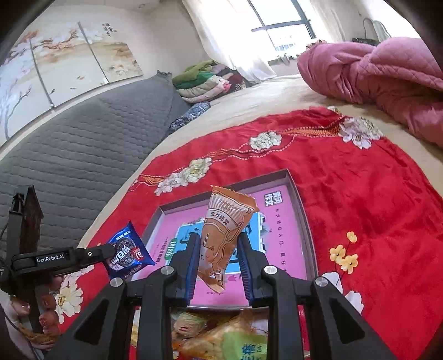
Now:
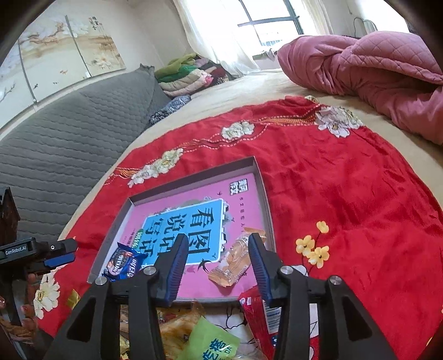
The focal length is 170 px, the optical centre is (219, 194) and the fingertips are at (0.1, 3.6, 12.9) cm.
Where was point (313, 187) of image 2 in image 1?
[342, 199]
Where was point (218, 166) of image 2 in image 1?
[252, 178]
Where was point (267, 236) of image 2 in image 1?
[303, 246]
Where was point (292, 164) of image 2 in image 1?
[322, 177]
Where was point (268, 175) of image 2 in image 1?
[300, 187]
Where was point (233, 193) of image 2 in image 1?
[269, 204]
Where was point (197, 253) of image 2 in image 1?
[237, 263]
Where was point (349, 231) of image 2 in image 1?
[373, 240]
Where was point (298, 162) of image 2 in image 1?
[328, 175]
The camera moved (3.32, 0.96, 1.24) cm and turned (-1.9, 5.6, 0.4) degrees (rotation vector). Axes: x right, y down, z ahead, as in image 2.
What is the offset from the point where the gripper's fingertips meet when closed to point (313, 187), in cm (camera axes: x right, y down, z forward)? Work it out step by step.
In image 1: (342, 199)
Lens distortion: too large to triangulate
Depth by eye ~ 21.0 cm
Right of the camera ~ 12.9 cm
Down from the camera ~ -1.0 cm
From the fingertips = (right, down, depth) - fingertips = (12.9, -1.0, 21.0) - (0.1, 3.6, 12.9) = (12.8, -4.6, 8.1) cm
Between the fingers? no
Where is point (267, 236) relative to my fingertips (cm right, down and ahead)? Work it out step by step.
In image 1: (303, 246)
Lens distortion: too large to triangulate
Depth by eye ~ 18.8 cm
Right of the camera ~ 5.6 cm
Down from the camera ~ 4.9 cm
From the fingertips = (right, down, depth) - fingertips = (5.6, 4.9, 18.8) - (0.1, 3.6, 12.9) = (5.5, 1.3, 5.9) cm
Between the fingers? no
